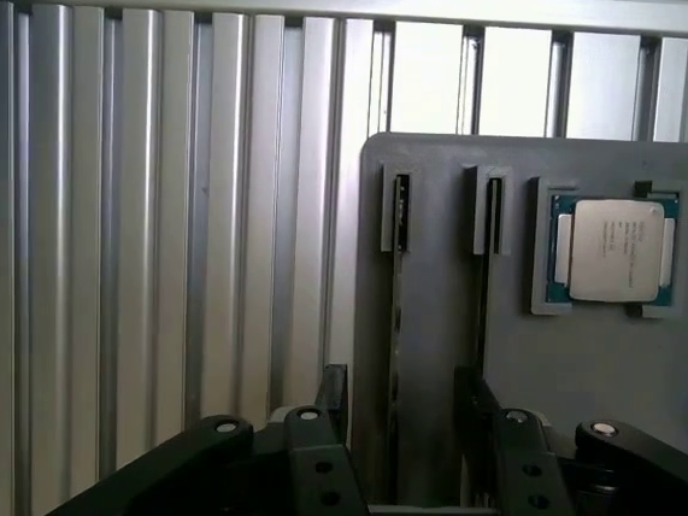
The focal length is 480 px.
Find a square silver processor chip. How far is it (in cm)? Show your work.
Location: (617, 232)
Edges: (613, 301), (620, 200)
Apparent span = sqrt((620 - 613)^2 + (301 - 200)^2) = 101 px
Physical span ≈ 4.2 cm
Depth = focal length * physical span / apparent span = 480 * 4.2 / 101 = 20.0 cm
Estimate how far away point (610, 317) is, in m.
0.209
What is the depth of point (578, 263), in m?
0.194
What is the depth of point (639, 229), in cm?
19.3
